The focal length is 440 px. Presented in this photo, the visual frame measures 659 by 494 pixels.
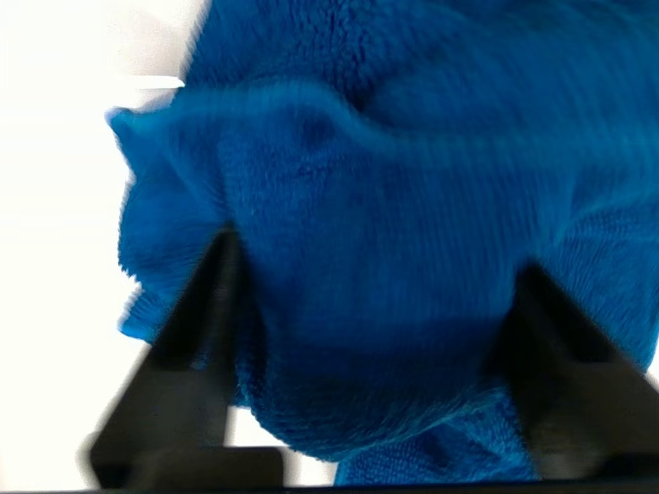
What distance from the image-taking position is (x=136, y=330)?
0.479 feet

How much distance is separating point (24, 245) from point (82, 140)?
0.04 meters

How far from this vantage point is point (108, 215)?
0.15m

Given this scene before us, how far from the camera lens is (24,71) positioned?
0.14m

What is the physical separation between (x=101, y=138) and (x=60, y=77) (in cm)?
2.2

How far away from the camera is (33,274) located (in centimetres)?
16.0

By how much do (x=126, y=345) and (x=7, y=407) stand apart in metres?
0.06

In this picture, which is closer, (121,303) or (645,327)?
(645,327)

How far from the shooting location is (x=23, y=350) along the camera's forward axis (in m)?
0.17

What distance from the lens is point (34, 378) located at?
17.2cm

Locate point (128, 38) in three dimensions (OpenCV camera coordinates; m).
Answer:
(-0.064, -0.066, 0.139)

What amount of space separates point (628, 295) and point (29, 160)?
0.645 feet

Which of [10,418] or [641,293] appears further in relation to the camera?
[10,418]

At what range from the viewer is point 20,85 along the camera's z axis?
0.469 feet

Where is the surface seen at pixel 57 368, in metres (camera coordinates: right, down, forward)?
(-0.106, 0.047, 0.170)

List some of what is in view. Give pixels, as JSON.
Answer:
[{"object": "towel", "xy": [402, 172]}]

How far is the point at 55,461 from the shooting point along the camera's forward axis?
18.2 centimetres
